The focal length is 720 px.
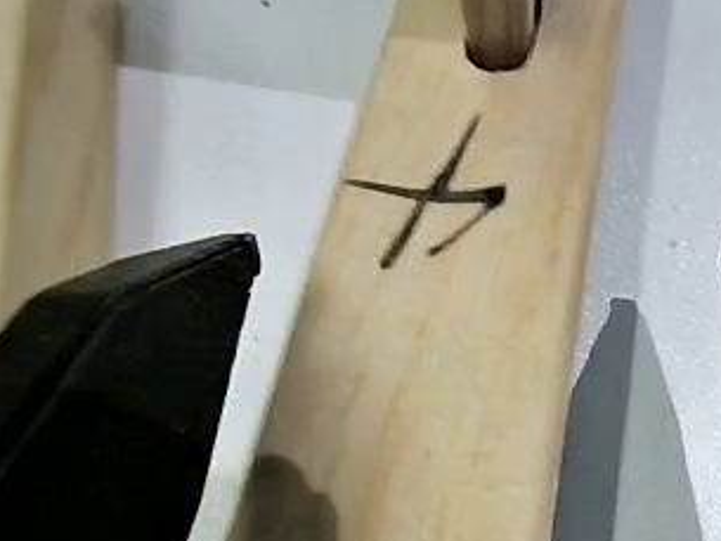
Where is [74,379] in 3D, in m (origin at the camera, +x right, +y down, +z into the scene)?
(-0.024, 0.009, 0.068)

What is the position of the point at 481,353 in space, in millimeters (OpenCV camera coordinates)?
(17, 11, 98)

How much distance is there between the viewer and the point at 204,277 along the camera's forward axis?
0.087 metres

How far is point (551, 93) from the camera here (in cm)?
10.7

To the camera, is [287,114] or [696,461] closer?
[696,461]

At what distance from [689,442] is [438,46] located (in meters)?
0.077

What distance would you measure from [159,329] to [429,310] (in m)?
0.037

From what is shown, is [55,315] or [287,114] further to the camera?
[287,114]

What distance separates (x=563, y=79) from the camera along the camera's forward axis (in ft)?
0.353

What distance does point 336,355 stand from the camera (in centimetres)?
10.3

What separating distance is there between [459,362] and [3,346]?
53 mm

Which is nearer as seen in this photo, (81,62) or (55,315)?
(55,315)

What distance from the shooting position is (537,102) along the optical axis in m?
0.107

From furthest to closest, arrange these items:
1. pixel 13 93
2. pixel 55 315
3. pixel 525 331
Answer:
pixel 13 93, pixel 525 331, pixel 55 315

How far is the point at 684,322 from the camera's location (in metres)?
0.119

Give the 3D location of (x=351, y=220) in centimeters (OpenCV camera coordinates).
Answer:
(-0.1, -0.8, 10.8)

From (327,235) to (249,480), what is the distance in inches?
1.38

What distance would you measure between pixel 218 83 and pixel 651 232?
0.092 m

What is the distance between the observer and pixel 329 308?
105mm

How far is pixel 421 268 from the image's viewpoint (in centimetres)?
10.4

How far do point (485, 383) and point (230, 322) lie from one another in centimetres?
3.4

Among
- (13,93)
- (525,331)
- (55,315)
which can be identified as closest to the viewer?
(55,315)

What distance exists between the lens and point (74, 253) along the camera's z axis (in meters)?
0.137
